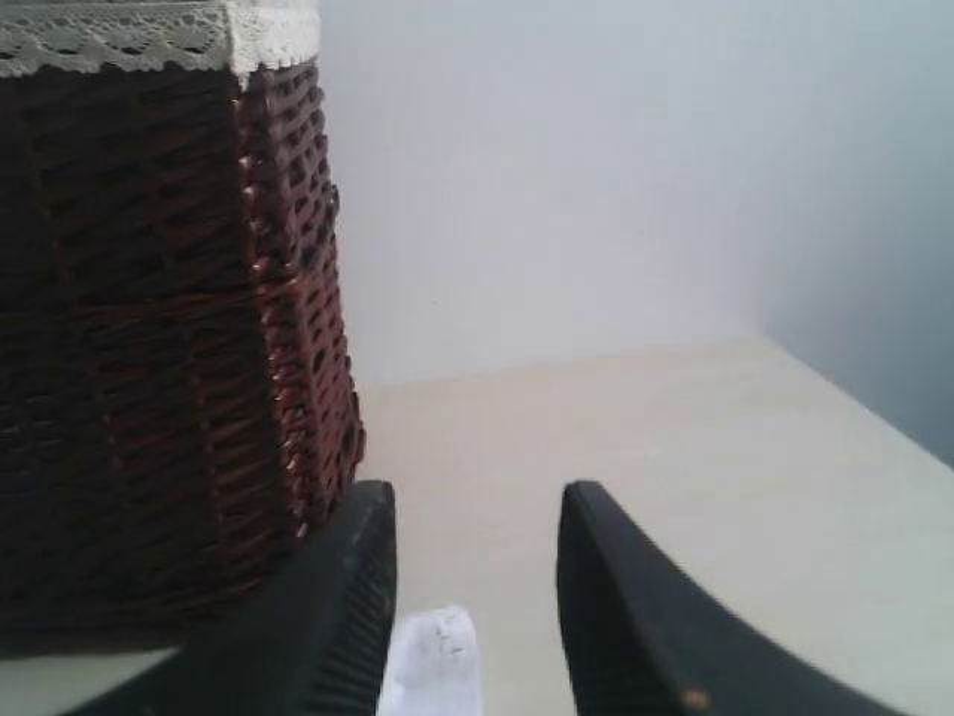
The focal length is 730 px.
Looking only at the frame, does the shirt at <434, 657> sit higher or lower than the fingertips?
The shirt at <434, 657> is lower in the frame.
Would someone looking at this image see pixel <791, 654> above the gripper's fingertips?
No.
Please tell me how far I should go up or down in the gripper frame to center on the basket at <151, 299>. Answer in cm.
It's 3.2 cm down in the gripper's frame.
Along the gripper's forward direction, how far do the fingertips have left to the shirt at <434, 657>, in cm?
It's 19.8 cm.
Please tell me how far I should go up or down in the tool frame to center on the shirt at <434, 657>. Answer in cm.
Shift 21.9 cm down.
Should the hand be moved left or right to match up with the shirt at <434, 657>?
Hmm, left.
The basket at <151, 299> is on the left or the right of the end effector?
Easy: left.
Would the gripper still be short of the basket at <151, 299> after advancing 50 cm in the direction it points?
no
